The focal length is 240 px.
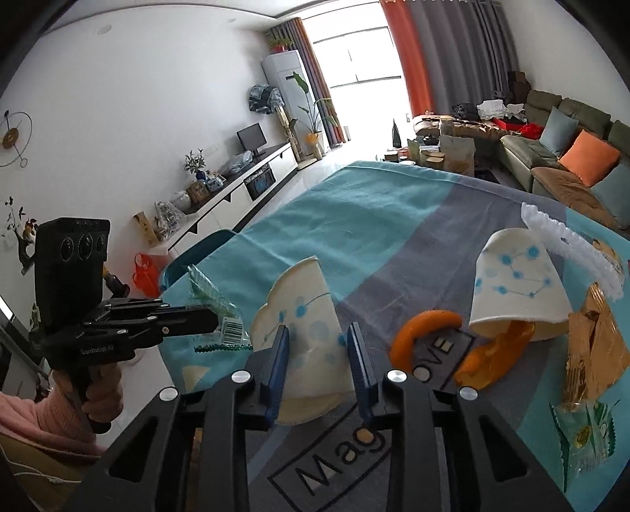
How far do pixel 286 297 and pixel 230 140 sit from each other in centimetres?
268.7

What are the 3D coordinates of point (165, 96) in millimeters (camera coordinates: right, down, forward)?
(-1344, -1567, 1388)

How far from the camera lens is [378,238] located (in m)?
0.243

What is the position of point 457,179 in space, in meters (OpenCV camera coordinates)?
(0.193, -0.130, 0.275)

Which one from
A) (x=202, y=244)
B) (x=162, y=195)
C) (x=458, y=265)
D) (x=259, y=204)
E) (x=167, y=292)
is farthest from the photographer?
(x=259, y=204)

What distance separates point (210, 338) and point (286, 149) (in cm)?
287.4

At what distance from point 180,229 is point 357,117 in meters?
3.059

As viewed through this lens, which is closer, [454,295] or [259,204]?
[454,295]

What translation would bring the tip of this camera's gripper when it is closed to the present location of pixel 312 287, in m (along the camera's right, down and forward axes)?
(-0.004, -0.029, 0.004)

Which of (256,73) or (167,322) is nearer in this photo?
(167,322)

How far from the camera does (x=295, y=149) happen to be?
9.407 feet

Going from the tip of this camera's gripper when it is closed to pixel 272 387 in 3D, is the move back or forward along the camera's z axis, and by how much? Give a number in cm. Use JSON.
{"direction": "back", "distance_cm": 5.3}

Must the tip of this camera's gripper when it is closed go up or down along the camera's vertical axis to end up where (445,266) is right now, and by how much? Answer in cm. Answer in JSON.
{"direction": "up", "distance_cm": 4.2}

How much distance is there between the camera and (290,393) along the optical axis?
0.107 meters

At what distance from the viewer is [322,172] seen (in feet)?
8.501

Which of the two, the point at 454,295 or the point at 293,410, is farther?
the point at 454,295

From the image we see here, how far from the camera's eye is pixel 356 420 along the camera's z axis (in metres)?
0.125

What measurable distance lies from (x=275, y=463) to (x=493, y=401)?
138mm

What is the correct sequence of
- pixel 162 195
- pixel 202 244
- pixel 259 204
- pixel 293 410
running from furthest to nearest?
pixel 259 204 > pixel 162 195 > pixel 202 244 > pixel 293 410

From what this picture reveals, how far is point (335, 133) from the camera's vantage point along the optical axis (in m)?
3.170

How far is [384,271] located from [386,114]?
370.8 cm

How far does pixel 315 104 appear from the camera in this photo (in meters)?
2.760

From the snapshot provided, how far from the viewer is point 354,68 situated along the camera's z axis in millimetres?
2554

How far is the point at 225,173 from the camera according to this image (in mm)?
2108

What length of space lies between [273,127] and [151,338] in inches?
132.67

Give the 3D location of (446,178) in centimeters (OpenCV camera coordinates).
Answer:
(18.1, -13.3, 28.5)

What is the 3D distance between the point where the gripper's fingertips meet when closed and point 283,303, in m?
0.029
